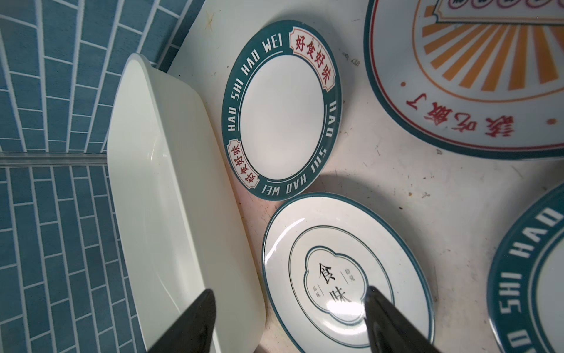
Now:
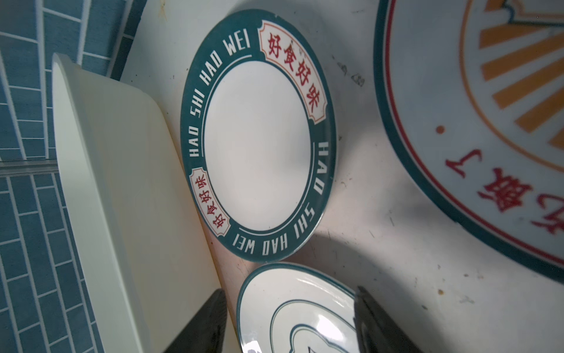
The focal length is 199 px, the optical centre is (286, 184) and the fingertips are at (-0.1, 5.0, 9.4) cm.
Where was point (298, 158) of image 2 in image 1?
[314, 120]
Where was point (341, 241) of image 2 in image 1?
[344, 175]
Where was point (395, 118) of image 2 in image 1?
[377, 79]
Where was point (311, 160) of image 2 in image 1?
[324, 117]
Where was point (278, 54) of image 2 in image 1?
[302, 48]
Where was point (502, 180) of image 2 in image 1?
[437, 108]
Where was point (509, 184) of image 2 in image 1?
[440, 110]
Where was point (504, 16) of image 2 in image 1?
[433, 19]
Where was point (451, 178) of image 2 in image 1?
[410, 111]
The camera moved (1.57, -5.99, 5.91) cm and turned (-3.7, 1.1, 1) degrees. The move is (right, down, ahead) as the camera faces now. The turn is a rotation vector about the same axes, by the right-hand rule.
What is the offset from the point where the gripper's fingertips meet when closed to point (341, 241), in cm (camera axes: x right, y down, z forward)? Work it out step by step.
In image 1: (344, 175)
Lens distortion: small
Corrected for the turn = (344, 175) rotated by (3.7, -1.1, -1) degrees = (340, 161)
Parallax in y = 161 - 241 = -80 px
Pixels from centre = 161 - 184 = -23 px
Depth = (focal length * move down - pixels from centre * move ahead) / parallax = (199 * (-5.99) - (-23) * 5.91) / (-80) = (-1192.01 - (-135.93)) / (-80) = -1056.08 / (-80) = 13.2 cm
Right of the camera ≈ 3.6 cm
Down from the camera ≈ 3.5 cm
Offset = (right, down, depth) - fingertips = (3.6, 3.5, 13.2) - (-0.1, 5.0, 9.4) = (3.7, -1.5, 3.8) cm
Between the fingers? no
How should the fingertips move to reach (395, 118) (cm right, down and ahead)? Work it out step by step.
In image 1: (377, 79)
Lens distortion: small, but non-square pixels can throw off triangulation
Depth ≈ 9.5 cm
Right of the camera ≈ 5.2 cm
Down from the camera ≈ -2.9 cm
Offset = (right, down, depth) - fingertips = (5.2, -2.9, 9.5) - (-0.1, 5.0, 9.4) = (5.3, -7.9, 0.1) cm
Between the fingers? no
